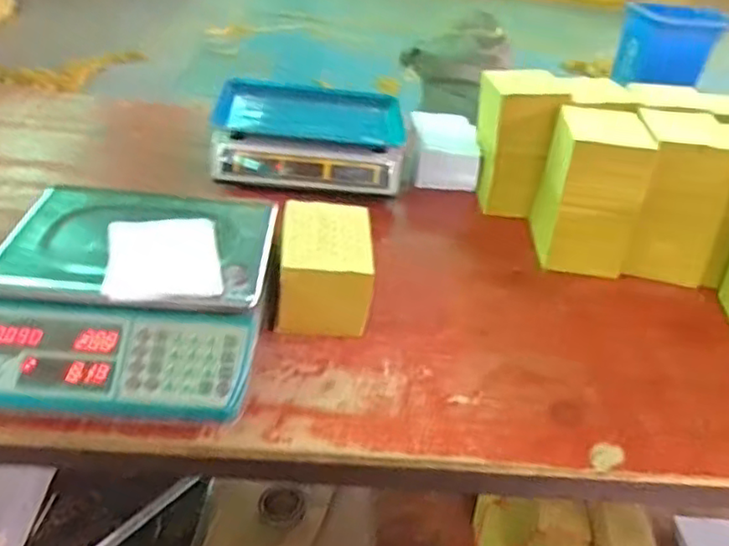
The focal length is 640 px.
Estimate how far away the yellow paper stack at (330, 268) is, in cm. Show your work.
Opposite edges: (325, 202), (325, 336)
True size ≈ 17.5 cm
Size in pixels = 336 − 202 = 134 px
Depth = focal length × true size / size in pixels = 640 × 17.5 / 134 = 83.6 cm
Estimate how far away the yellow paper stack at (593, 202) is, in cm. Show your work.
Opposite edges: (616, 110), (568, 272)
True size ≈ 26.2 cm
Size in pixels = √((616 − 568)² + (272 − 110)²) = 169 px
Depth = focal length × true size / size in pixels = 640 × 26.2 / 169 = 99.2 cm
